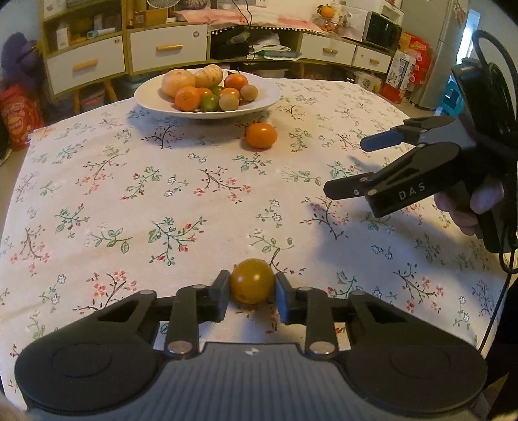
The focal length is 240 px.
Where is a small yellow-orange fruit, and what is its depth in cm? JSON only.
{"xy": [252, 279], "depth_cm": 13.9}
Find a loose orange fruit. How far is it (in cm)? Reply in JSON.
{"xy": [261, 135], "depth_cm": 27.1}
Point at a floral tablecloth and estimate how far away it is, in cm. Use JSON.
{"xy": [162, 201], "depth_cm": 21.2}
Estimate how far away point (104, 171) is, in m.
0.229
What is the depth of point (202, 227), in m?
0.199
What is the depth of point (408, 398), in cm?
3.4
